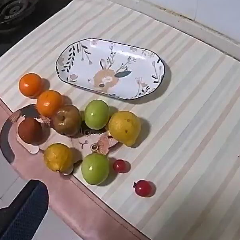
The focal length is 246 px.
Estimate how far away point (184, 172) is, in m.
0.473
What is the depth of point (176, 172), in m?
0.474
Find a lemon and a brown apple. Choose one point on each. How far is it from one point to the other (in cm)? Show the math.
Lemon: at (124, 127), depth: about 46.5 cm
Brown apple: at (67, 120), depth: about 47.9 cm
Offset across the image: about 12.0 cm
Depth offset = 47.9 - 46.5 = 1.4 cm
Total distance = sqrt(offset across the image^2 + depth offset^2) = sqrt(12.0^2 + 1.4^2) = 12.1 cm
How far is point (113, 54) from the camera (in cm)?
62.6
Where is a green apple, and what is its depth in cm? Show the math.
Position in the image: (96, 113)
Opposite edges: (96, 99), (96, 129)
Size in the image = 129 - 99 = 30 px
Real size: about 6.2 cm
Depth = focal length * real size / size in the image = 246 * 6.2 / 30 = 50.8 cm
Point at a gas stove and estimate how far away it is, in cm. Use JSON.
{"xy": [3, 17], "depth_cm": 74.2}
